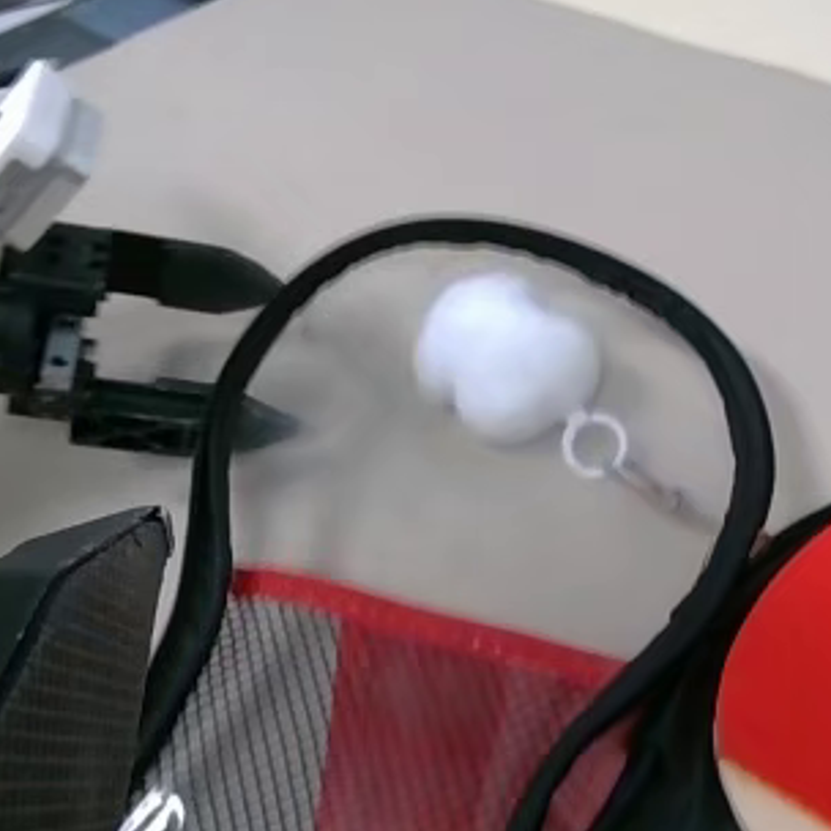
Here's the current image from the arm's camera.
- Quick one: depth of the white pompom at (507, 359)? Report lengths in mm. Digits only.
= 365
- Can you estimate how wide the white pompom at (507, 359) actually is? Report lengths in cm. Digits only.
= 6.1
